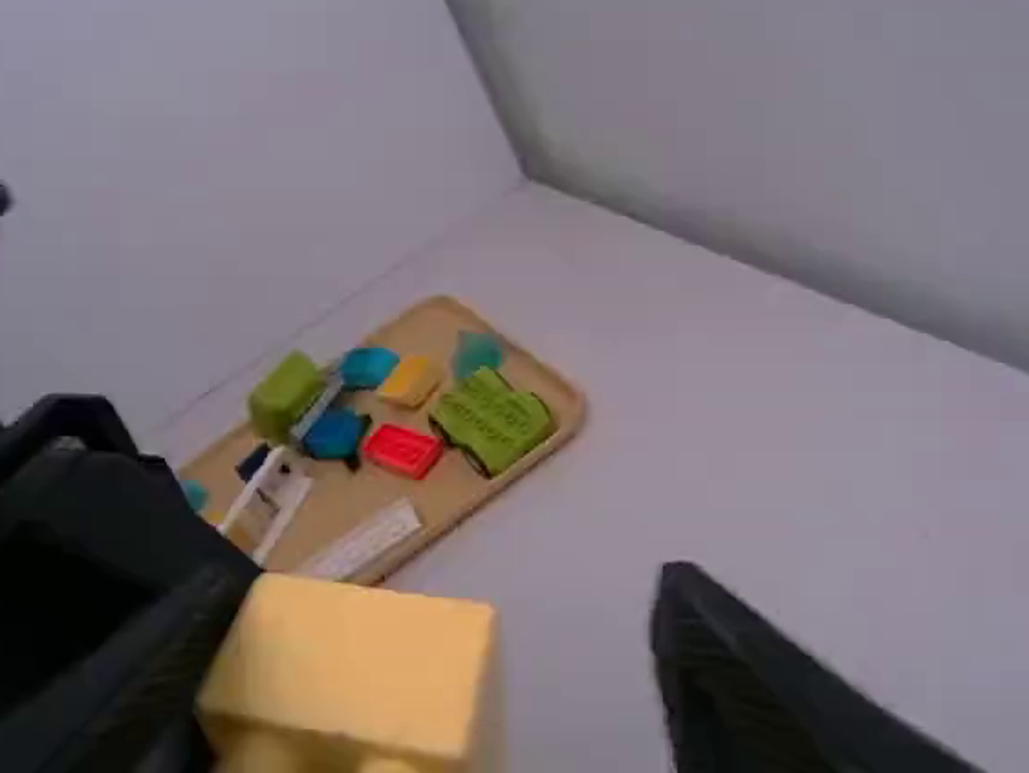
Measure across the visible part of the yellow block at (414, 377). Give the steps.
Physical size ≈ 4.6 cm
Edges: (395, 404), (428, 360)
Size in the image = sqrt((428 - 395)^2 + (404 - 360)^2) = 55 px
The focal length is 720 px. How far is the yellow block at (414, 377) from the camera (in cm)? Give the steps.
Distance = focal length * physical size / size in the image = 720 * 4.6 / 55 = 60.2 cm
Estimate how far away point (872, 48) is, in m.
0.37
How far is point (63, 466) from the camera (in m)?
0.12
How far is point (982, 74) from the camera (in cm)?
32.7
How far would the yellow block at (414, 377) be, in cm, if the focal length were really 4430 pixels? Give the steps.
Distance = focal length * physical size / size in the image = 4430 * 4.6 / 55 = 370.5 cm
